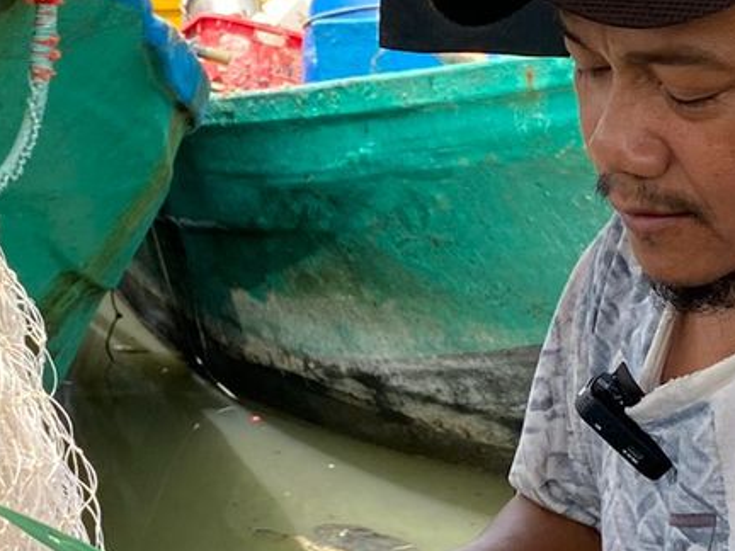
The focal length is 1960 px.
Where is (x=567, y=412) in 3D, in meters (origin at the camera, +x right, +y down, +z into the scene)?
(0.18, 0.12, 1.75)

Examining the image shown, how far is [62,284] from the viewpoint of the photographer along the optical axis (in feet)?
18.9

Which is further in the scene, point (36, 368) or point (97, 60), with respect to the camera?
point (97, 60)

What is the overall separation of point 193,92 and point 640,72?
14.7 ft

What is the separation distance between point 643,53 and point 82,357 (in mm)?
6881

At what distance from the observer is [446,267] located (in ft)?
21.2

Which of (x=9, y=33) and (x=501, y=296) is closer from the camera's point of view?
(x=9, y=33)

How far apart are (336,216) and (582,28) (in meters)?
5.22

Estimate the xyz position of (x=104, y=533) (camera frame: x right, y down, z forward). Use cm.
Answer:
(-82, 81, 612)

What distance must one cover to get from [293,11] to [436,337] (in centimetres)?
255

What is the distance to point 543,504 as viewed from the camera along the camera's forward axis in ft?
5.96

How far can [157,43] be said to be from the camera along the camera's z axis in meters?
5.23

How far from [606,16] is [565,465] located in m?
0.60

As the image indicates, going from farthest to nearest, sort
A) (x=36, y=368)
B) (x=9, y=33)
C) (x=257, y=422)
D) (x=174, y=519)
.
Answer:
1. (x=257, y=422)
2. (x=174, y=519)
3. (x=9, y=33)
4. (x=36, y=368)

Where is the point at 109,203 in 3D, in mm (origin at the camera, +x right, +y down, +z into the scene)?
(-747, -210, 5642)

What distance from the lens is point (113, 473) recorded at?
21.8 feet

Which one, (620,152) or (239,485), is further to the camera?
(239,485)

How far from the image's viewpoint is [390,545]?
19.5ft

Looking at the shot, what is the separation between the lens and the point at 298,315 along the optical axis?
701cm

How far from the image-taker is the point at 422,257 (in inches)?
256

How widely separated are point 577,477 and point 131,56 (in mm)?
3535

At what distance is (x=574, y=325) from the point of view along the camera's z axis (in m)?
1.73

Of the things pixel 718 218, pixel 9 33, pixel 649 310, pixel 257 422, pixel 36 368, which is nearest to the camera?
pixel 718 218
